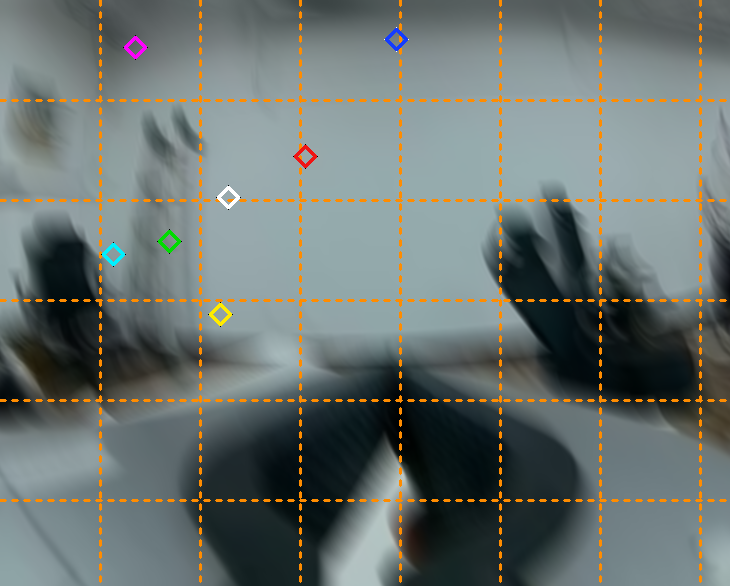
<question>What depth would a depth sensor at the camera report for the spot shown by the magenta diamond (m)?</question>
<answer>6.03 m</answer>
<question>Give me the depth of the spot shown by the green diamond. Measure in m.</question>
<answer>6.23 m</answer>
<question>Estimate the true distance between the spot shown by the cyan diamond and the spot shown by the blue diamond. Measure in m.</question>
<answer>8.59 m</answer>
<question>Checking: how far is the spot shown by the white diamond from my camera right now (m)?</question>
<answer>6.52 m</answer>
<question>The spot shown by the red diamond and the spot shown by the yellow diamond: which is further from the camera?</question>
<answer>The spot shown by the yellow diamond</answer>
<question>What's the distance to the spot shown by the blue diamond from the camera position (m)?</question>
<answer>5.21 m</answer>
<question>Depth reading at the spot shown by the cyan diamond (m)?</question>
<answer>7.29 m</answer>
